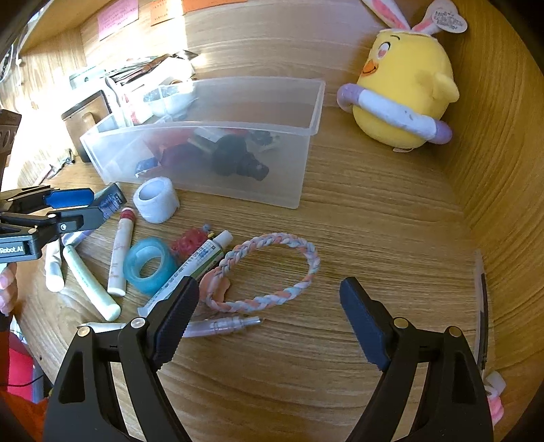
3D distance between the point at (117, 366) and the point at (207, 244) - 0.114 m.
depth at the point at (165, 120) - 0.285 m.
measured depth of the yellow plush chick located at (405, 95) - 0.156 m.
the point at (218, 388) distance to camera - 0.091 m.
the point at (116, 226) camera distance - 0.170 m.
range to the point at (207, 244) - 0.134 m.
